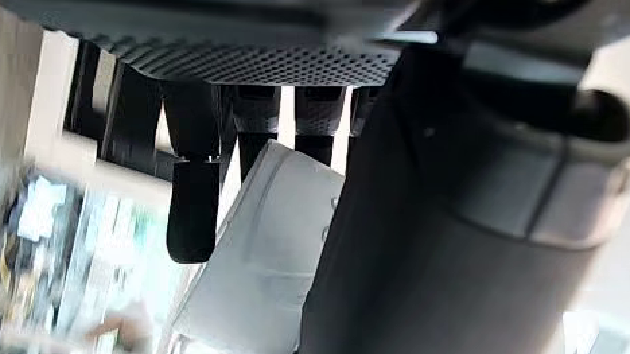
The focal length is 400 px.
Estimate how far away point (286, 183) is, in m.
0.12
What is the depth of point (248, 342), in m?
0.11
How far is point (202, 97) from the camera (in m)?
0.12
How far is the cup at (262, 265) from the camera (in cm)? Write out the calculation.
Actual span ≈ 5.9 cm
Opposite edges: (225, 350), (310, 158)
Span in the image = √((310 - 225)² + (350 - 158)²) = 210 px
Depth = focal length × actual span / span in the image = 400 × 5.9 / 210 = 11.2 cm
